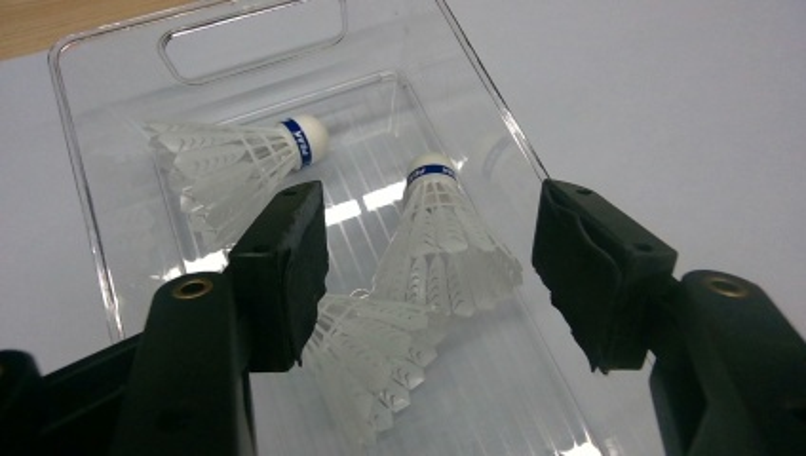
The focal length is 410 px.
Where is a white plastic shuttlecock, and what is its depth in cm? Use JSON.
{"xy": [449, 270], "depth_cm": 20.8}
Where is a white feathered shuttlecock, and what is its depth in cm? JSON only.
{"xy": [367, 356], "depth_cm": 14.4}
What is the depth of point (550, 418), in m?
0.196
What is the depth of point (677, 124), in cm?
26.1
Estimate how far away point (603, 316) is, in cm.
8.1
